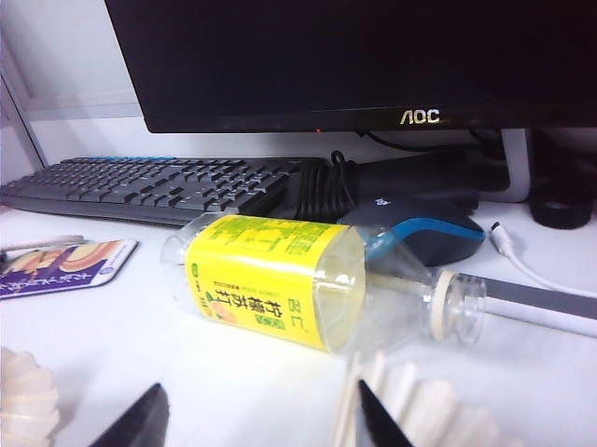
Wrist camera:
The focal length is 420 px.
Input: To avoid crossing, the arm entering from the image's left edge should take which object, the yellow-labelled bottle located at column 340, row 289 or the shuttlecock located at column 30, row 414?
Output: the shuttlecock
Input: Which way, right or left in the camera view, would the shuttlecock need to slide to close the horizontal gap with the yellow-labelled bottle located at column 340, row 289?
Output: right
Input: If each object's y is its pixel distance from the top edge of the image, which is farther from zero, the shuttlecock or the yellow-labelled bottle located at column 340, row 289?
Output: the shuttlecock
Input: Which way should the camera turn, right or left, for the keyboard located at column 159, row 190 to still be visible after whatever is at the centre of the current view has left the frame?
Output: left
